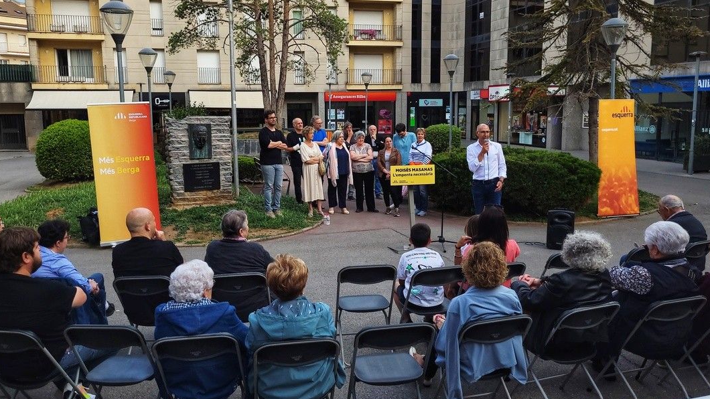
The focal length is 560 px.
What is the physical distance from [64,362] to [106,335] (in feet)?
2.37

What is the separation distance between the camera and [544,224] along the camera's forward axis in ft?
37.3

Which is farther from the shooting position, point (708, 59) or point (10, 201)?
point (708, 59)

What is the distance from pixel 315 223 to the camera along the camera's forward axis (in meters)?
11.1

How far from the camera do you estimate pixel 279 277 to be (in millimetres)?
3601

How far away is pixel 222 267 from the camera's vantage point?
5056mm

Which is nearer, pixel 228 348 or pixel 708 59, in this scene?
pixel 228 348

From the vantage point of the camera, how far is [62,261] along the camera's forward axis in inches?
181

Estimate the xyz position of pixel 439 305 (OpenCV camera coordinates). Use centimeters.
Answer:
(75, 95, 506)

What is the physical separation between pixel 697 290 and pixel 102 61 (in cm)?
3646

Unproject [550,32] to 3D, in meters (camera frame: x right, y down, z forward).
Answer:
(5.29, -4.52, 15.28)

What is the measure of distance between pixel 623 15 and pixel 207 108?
2584cm

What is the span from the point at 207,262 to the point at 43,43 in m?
34.9

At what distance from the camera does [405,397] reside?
14.7 ft

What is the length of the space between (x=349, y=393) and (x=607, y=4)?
48.7 feet

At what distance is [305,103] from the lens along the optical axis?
3879cm

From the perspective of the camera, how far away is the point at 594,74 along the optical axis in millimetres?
14534

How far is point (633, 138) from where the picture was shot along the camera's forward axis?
1191 cm

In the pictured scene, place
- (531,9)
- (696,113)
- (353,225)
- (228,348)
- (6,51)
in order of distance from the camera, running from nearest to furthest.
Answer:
(228,348) < (353,225) < (696,113) < (531,9) < (6,51)

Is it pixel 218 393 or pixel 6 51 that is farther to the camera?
pixel 6 51

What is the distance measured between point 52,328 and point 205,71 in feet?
110

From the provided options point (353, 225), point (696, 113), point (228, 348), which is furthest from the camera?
point (696, 113)

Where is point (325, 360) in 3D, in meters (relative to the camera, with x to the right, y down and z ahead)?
(-0.19, 1.02, 3.59)
